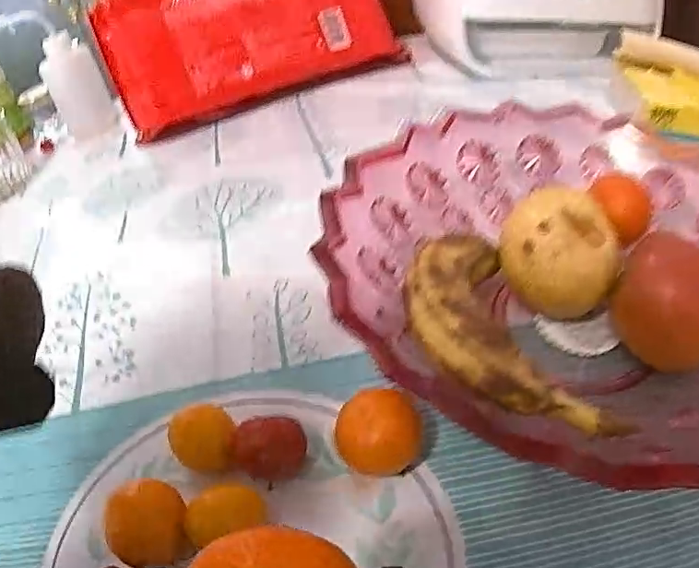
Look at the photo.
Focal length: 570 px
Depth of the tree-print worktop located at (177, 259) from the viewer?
15.2 inches.
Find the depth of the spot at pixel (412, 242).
Estimated at 12.4 inches.
